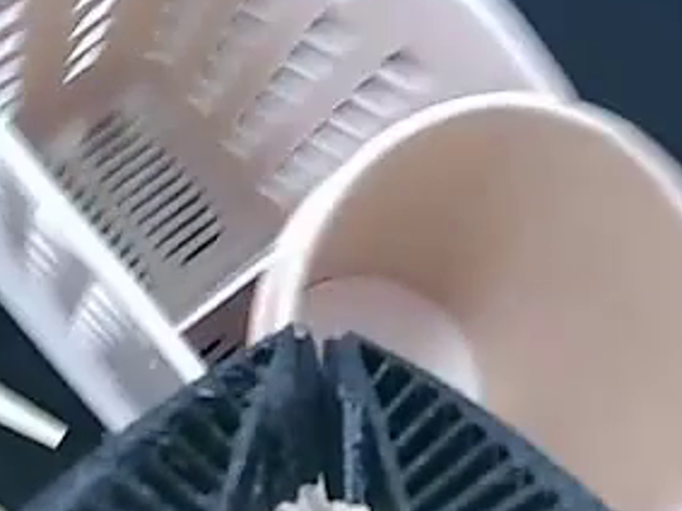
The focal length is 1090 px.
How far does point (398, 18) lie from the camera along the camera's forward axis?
0.225 meters

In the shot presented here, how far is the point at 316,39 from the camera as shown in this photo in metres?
0.255

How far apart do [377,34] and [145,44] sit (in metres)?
0.096

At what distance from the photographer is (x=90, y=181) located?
1.063 feet

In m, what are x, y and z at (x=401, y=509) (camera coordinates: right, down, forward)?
(0.006, 0.024, 0.104)

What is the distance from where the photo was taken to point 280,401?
122 mm

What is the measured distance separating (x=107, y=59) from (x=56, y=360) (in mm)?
82

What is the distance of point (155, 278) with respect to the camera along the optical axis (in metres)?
0.324

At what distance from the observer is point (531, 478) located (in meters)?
0.106

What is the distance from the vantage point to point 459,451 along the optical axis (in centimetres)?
11.2

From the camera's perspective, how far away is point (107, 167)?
326 millimetres

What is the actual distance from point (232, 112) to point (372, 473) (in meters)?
0.210

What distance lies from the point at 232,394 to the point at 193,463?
0.012m

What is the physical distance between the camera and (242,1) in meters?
0.267

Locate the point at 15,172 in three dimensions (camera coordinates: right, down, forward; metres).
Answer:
(-0.051, -0.013, 0.173)

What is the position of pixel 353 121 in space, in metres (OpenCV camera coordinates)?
(0.003, -0.033, 0.270)
